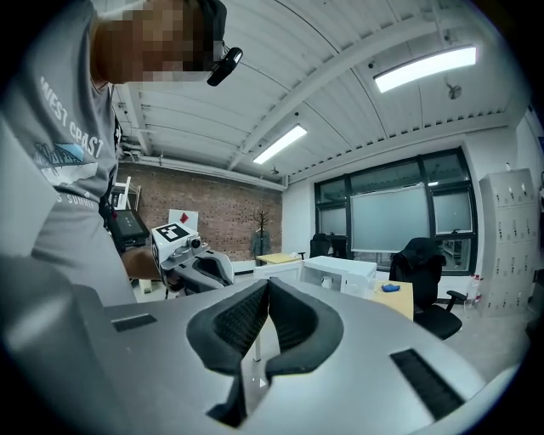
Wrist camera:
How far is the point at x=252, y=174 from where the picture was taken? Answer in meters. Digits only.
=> 3.83
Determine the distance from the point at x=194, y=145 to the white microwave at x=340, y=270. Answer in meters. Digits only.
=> 3.17
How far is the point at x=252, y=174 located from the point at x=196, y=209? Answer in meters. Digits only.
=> 1.92
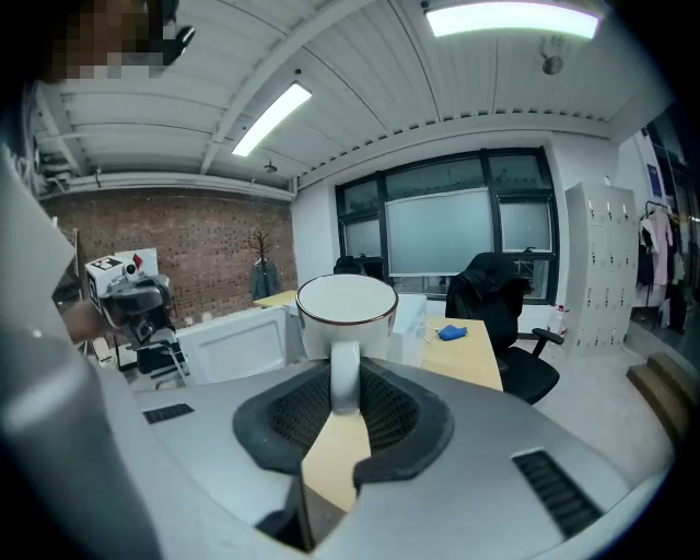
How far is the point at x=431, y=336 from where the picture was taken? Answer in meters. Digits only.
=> 0.76
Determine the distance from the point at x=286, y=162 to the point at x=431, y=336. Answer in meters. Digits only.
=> 3.32
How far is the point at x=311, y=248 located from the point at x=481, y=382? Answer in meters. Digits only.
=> 3.44
